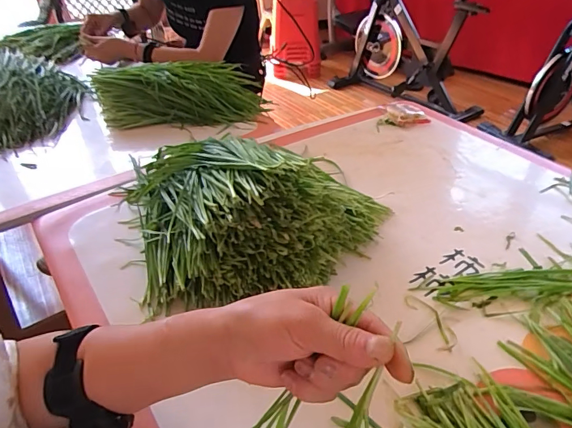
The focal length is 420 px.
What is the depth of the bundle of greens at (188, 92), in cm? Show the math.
Opposite edges: (96, 98), (258, 92)
Real size ≈ 34.7 cm
Size in pixels = √((258 − 96)² + (98 − 92)²) = 162 px
Distance from the camera = focal length × real size ÷ size in pixels = 420 × 34.7 ÷ 162 = 90.0 cm
